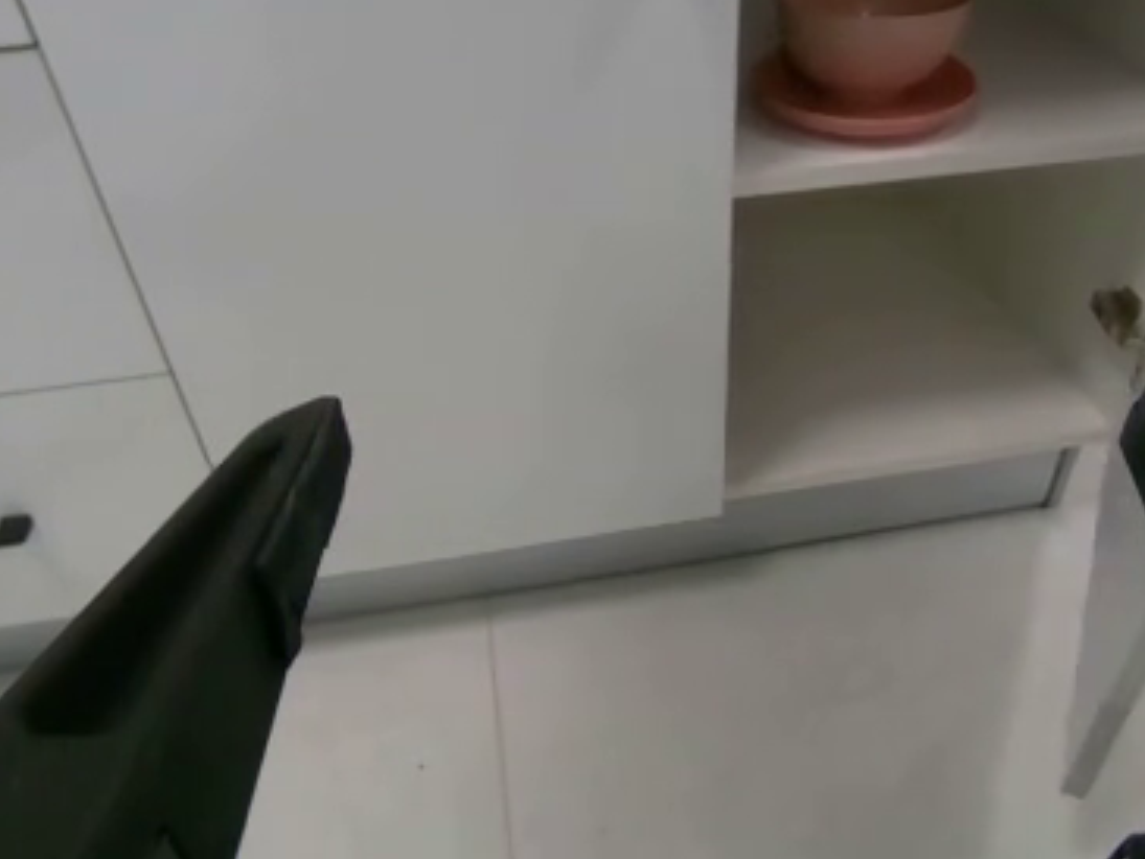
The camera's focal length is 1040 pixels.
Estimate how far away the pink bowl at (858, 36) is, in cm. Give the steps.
Actual size ≈ 12.5 cm
Endpoints: (782, 36), (958, 36)
Size in the image = 958 - 782 = 176 px
Distance from the camera = focal length · actual size / size in the image = 1040 · 12.5 / 176 = 73.9 cm
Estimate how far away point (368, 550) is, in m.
0.81
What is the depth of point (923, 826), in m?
0.79
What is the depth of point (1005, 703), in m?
0.86
